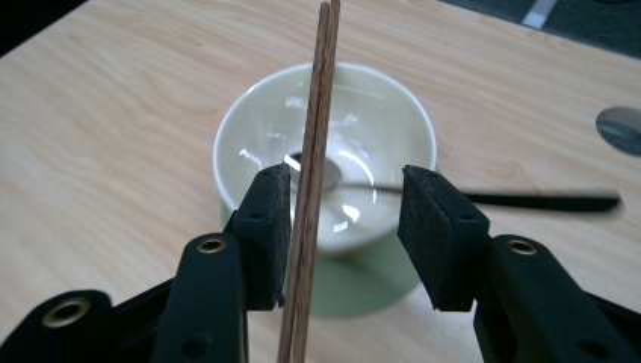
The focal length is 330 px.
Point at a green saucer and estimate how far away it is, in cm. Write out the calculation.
Position in the image: (363, 279)
Edges: (352, 253), (370, 311)
Apparent span = √((370 - 352)² + (311 - 253)²) = 61 px
Physical span ≈ 3.6 cm
Depth = focal length · physical span / apparent span = 330 · 3.6 / 61 = 19.5 cm
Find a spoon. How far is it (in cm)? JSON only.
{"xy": [585, 201], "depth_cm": 10.4}
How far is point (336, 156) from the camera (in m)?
0.238
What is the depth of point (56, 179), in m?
0.265
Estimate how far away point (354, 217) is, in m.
0.219
